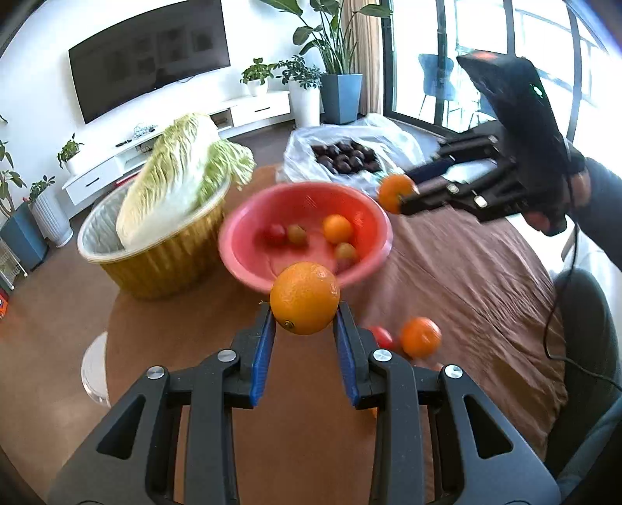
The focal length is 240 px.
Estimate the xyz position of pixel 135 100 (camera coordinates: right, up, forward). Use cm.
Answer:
(-137.1, 121.7, 130.7)

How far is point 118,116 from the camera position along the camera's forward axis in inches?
50.74

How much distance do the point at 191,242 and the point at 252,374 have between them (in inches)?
8.59

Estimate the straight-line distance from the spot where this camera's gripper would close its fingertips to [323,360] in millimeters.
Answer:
112

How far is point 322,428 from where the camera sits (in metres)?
0.165

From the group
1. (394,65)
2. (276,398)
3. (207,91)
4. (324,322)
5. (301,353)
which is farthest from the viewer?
(394,65)

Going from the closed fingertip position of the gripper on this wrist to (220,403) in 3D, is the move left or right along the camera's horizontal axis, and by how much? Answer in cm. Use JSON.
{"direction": "left", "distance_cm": 2.3}

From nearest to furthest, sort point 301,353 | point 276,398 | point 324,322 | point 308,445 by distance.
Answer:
point 324,322, point 308,445, point 276,398, point 301,353

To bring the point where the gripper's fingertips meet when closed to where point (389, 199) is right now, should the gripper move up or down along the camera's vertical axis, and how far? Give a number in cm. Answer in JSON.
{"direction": "up", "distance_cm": 7.7}

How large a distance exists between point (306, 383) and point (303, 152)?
0.354m

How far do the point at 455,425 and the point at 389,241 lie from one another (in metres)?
0.217

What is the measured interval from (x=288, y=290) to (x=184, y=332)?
206 millimetres

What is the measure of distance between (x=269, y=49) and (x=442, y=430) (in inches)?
97.55

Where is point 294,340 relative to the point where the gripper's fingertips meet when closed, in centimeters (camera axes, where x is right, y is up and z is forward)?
(-0.9, -5.8, 10.2)

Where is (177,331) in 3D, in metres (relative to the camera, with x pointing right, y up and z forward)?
(-0.150, -0.098, 0.243)

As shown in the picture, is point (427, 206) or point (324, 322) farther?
point (427, 206)

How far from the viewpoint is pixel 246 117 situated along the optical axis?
5.566ft

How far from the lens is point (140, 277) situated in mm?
236

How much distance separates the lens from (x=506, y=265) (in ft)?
0.862

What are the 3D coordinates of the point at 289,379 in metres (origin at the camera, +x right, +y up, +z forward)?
(-0.014, -0.123, 0.202)

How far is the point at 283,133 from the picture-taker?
206.7cm

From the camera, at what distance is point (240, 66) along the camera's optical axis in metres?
1.612

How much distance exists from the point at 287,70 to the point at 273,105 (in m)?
0.376

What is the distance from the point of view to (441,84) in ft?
5.545

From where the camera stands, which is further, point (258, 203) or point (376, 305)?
point (258, 203)

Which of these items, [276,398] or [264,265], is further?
[264,265]

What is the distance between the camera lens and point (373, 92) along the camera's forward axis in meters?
2.082
